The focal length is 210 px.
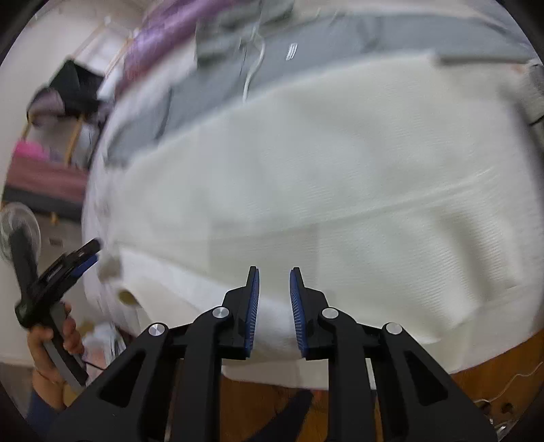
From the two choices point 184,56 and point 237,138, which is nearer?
point 237,138

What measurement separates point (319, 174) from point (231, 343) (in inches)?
6.78

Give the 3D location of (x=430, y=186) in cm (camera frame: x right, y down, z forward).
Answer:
(14.5, -3.2, 14.8)

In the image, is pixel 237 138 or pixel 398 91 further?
pixel 237 138

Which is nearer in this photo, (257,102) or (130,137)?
(257,102)

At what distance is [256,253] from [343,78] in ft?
0.767

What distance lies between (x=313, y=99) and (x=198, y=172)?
18.1 centimetres

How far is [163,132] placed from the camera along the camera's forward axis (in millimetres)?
351

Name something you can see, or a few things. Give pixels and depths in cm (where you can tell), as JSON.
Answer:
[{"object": "grey garment", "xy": [340, 34]}, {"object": "white drawstring", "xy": [255, 68], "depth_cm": 27.1}, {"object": "fan", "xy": [17, 225]}]

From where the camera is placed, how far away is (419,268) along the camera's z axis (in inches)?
5.67

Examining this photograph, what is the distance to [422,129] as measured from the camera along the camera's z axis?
15.5 cm

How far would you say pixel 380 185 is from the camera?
170 mm

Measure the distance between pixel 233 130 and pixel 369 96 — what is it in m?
0.179

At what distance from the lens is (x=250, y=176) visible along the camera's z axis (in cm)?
23.4

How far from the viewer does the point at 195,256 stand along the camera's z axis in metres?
0.253

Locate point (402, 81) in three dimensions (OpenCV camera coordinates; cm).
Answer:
(15.4, -16.4, 16.7)

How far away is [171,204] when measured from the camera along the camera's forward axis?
0.955ft

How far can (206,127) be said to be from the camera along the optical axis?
0.288 metres
